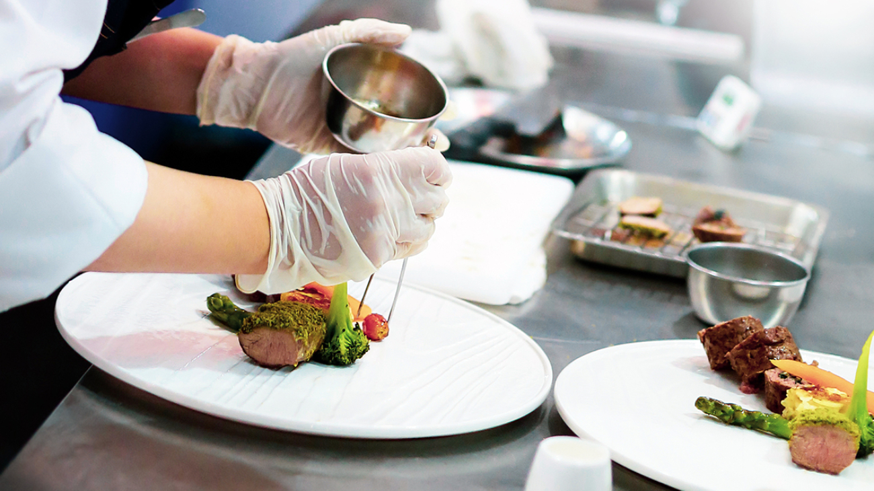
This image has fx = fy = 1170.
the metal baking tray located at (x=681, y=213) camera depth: 106.0 centimetres
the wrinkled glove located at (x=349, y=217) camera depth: 71.2 centimetres
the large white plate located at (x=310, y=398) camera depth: 69.4 centimetres
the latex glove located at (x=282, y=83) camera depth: 87.8 centimetres
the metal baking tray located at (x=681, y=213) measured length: 24.1 centimetres
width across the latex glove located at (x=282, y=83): 8.8 centimetres
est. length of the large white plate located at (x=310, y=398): 30.7 centimetres
